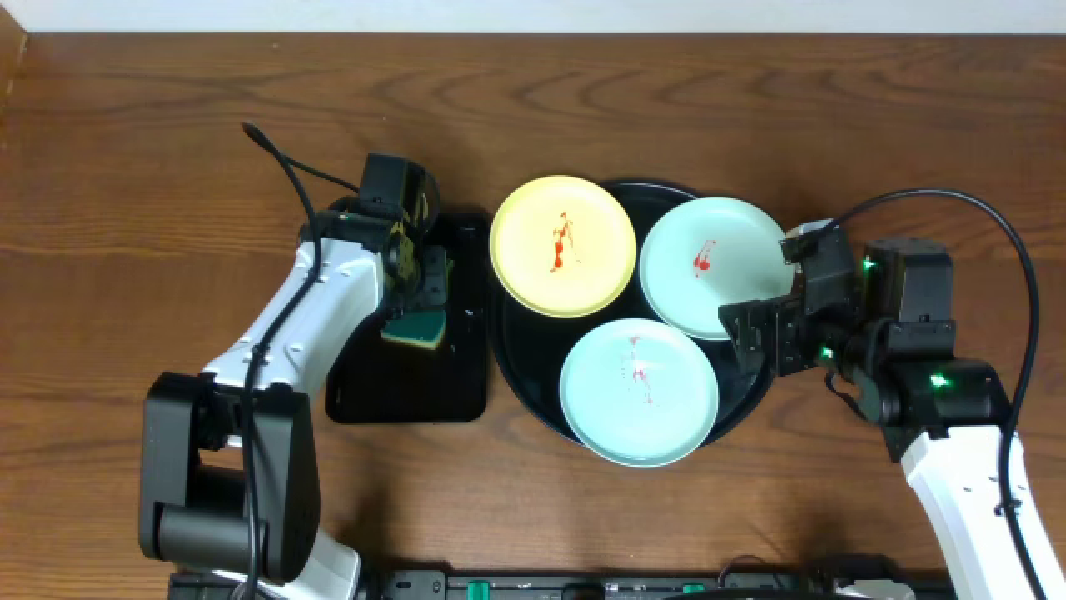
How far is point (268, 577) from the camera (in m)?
0.458
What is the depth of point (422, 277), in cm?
79.0
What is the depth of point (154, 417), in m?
0.445
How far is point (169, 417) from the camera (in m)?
0.444
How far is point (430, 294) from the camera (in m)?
0.801
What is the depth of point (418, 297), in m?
0.802
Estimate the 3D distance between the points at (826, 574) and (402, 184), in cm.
52.8
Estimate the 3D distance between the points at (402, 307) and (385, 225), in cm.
18.3
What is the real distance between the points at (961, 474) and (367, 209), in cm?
50.9
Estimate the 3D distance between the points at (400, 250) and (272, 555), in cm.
27.6
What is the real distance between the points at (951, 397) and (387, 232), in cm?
43.7
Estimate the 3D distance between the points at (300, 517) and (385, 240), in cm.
23.3
